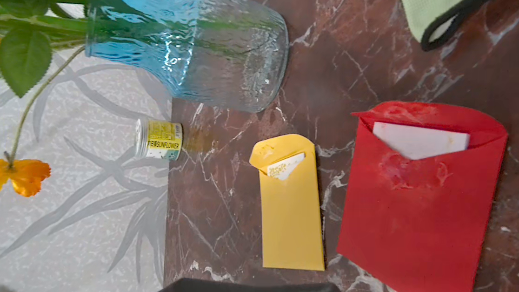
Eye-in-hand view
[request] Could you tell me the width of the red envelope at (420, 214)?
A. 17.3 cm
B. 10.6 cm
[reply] B. 10.6 cm
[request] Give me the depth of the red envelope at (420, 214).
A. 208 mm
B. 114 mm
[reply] A. 208 mm
